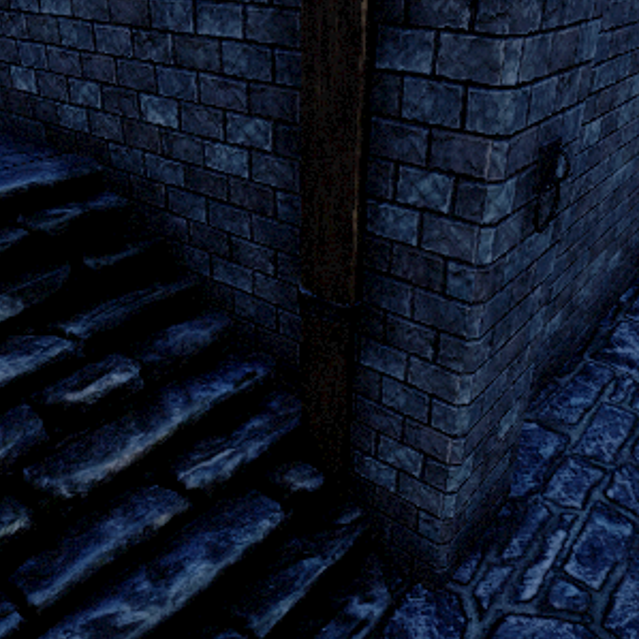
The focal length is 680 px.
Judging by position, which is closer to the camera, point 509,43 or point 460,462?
point 509,43

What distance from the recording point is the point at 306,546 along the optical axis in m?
3.86

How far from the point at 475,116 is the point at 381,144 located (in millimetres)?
471

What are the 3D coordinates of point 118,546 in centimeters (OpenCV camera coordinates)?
(-96, 107, 331)

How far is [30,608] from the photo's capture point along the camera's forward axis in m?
3.04

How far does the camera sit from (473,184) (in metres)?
2.80

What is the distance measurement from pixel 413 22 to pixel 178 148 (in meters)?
1.93

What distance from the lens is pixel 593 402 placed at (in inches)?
219

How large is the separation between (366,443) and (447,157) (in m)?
1.72

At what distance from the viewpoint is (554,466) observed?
16.1ft

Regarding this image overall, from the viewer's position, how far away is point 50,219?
4281mm

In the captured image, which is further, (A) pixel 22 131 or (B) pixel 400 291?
(A) pixel 22 131

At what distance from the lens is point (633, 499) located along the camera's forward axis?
15.2 ft

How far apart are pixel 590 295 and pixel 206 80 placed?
12.8 feet

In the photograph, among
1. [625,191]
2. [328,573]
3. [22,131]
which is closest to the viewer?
[328,573]

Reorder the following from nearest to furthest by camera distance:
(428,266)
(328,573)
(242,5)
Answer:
(428,266) < (242,5) < (328,573)

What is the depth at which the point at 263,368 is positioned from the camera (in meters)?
4.33

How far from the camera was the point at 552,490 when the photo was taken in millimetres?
4701

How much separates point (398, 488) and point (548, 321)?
6.76 ft

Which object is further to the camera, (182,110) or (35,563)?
(182,110)

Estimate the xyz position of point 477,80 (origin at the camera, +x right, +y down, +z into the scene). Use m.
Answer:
(0.61, -0.93, 2.61)

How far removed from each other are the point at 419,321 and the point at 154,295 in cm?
187

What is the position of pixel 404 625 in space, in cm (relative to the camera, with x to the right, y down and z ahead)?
(46, 165, 380)
